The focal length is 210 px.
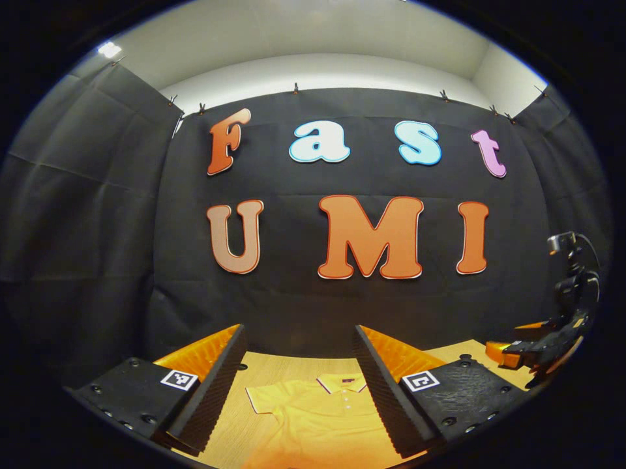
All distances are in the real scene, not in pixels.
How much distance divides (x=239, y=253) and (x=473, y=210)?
3.389 feet

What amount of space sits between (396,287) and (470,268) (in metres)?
0.35

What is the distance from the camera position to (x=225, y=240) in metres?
0.84

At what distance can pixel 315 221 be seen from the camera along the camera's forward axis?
0.80m

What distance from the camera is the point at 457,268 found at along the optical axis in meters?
0.70

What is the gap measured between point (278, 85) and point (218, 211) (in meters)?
0.98

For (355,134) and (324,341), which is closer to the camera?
(324,341)

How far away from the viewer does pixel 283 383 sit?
1.615ft

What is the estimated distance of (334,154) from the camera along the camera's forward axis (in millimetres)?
830

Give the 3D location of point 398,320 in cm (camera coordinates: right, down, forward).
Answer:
(34.0, 38.2, 70.9)

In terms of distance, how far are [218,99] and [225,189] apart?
852mm

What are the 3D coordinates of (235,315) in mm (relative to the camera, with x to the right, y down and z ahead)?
(-322, 389, 775)

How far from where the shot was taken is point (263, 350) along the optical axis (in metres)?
0.74

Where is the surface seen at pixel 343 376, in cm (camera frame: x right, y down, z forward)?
(11.2, 53.1, 53.6)

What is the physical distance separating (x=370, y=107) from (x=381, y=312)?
42.75 inches

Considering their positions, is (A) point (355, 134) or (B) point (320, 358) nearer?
(B) point (320, 358)

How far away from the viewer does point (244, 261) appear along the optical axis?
810mm

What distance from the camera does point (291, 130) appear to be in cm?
88.4

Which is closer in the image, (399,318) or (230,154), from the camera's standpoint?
(399,318)

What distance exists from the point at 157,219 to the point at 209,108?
87.6cm

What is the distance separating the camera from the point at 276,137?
886mm
